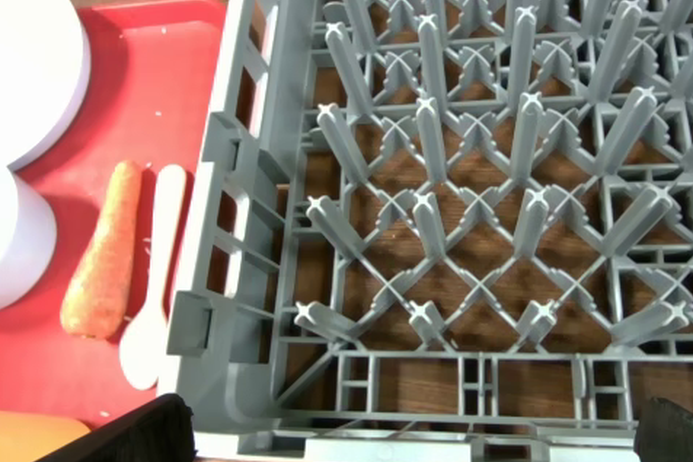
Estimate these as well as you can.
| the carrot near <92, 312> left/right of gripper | left |
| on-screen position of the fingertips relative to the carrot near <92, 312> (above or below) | below |
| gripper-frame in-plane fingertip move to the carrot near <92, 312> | left 8.0 in, down 3.5 in |
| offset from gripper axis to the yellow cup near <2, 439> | left 8.0 in, down 4.4 in |
